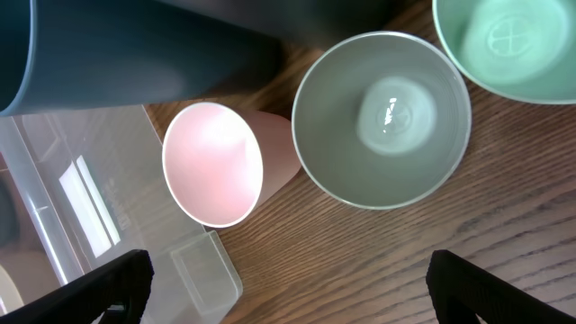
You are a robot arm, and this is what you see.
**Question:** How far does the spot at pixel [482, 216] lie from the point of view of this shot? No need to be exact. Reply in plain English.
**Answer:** Approximately 0.18 m.

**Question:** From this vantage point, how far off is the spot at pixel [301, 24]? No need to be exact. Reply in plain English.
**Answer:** About 0.13 m.

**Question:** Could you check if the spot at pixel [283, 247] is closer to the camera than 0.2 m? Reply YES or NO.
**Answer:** NO

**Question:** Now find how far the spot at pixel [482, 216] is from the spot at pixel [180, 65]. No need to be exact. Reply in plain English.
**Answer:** ~0.20 m

